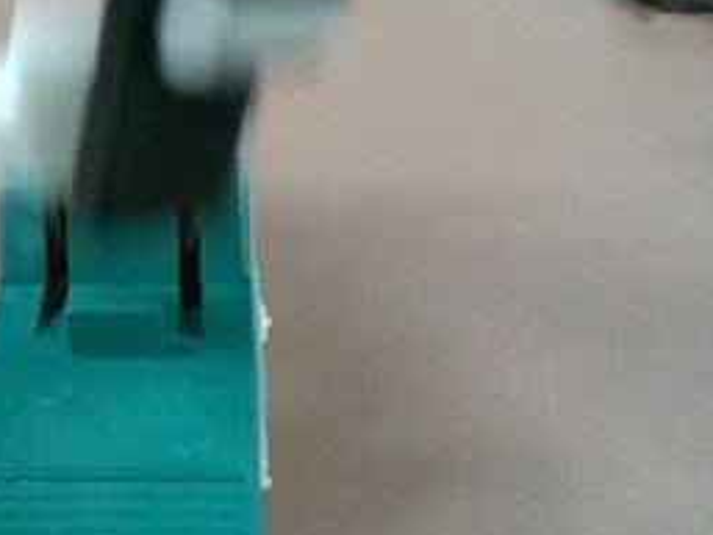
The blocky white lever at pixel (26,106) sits fifteen centimetres from the camera.
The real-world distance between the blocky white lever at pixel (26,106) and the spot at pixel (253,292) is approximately five centimetres.
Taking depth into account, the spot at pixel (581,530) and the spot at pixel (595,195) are ten centimetres apart.
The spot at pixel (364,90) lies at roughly thirty centimetres from the camera.
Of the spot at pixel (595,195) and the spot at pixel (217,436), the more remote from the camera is the spot at pixel (595,195).
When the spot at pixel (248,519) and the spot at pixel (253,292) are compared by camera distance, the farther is the spot at pixel (253,292).
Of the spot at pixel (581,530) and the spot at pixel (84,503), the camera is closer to the spot at pixel (84,503).
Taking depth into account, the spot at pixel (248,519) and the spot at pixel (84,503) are two centimetres apart.
